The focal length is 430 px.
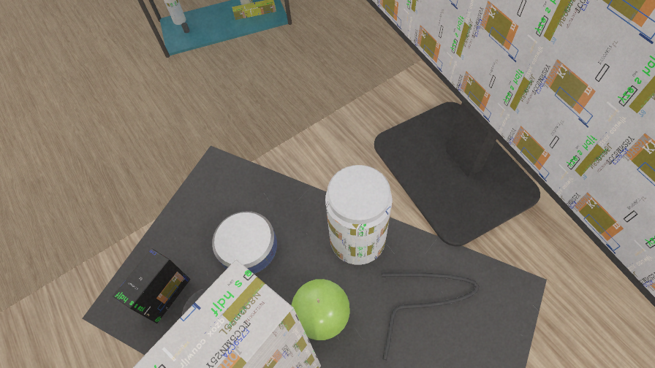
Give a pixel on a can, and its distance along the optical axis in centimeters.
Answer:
(245,241), 57.4 centimeters

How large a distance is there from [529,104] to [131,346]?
1.821 feet

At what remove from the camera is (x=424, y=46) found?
0.57 meters

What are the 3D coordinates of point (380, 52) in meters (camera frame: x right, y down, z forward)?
(0.229, -0.569, 1.836)

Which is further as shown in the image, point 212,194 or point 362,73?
point 362,73

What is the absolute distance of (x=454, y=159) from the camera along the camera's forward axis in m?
0.65

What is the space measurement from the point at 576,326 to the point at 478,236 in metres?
0.16

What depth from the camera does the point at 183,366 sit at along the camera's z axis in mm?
263

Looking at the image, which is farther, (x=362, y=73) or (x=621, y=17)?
(x=362, y=73)

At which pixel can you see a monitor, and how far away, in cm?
(542, 110), 42.5 cm

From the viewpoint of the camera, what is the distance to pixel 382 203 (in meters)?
0.47

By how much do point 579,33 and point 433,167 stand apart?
1.037 ft

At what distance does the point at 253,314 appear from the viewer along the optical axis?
0.910ft

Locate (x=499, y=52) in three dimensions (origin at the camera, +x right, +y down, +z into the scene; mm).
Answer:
(179, -137, 443)

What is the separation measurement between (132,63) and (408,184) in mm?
1674

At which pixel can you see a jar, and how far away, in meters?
(358, 213), 0.467 meters

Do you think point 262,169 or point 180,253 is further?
point 262,169

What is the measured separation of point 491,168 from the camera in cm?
64.1

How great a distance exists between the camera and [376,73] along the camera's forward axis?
1774 millimetres

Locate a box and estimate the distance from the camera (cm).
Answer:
(152, 286), 51.2 cm

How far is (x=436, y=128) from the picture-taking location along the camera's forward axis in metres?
0.68
